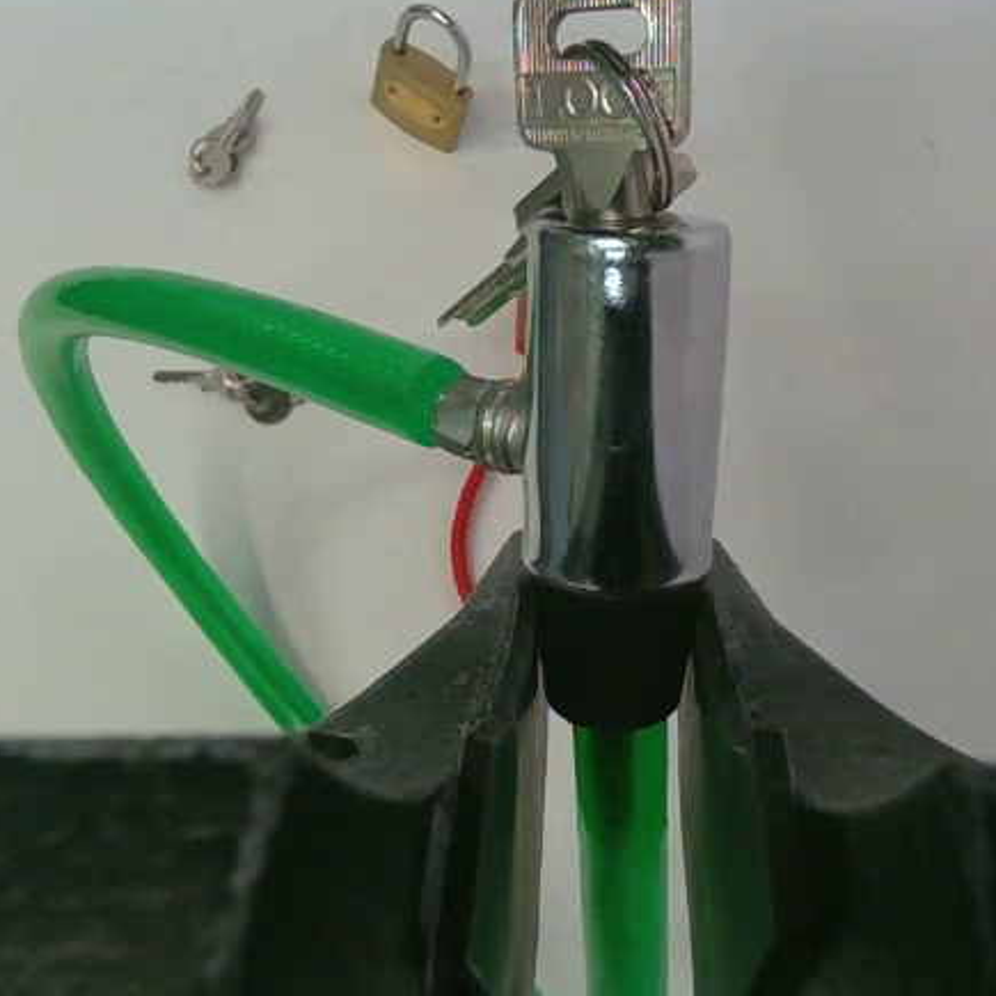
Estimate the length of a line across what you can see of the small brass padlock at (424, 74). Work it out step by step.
Real span ≈ 3.6 cm
Endpoints: (379, 60), (469, 88)
Span in pixels = √((469 - 379)² + (88 - 60)²) = 94 px
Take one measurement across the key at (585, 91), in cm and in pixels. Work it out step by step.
Real span ≈ 1.7 cm
Endpoints: (518, 91), (690, 91)
Span in pixels = 690 - 518 = 172 px
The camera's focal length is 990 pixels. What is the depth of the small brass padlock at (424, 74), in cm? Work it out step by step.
Depth = focal length × real span / span in pixels = 990 × 3.6 / 94 = 37.9 cm
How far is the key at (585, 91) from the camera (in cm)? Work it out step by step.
Depth = focal length × real span / span in pixels = 990 × 1.7 / 172 = 9.8 cm
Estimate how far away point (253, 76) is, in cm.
37.4
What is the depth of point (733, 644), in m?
0.101
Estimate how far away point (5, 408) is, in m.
0.298
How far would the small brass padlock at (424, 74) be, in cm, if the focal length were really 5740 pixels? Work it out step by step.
Depth = focal length × real span / span in pixels = 5740 × 3.6 / 94 = 219.8 cm
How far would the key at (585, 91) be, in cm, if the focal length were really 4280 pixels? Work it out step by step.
Depth = focal length × real span / span in pixels = 4280 × 1.7 / 172 = 42.3 cm
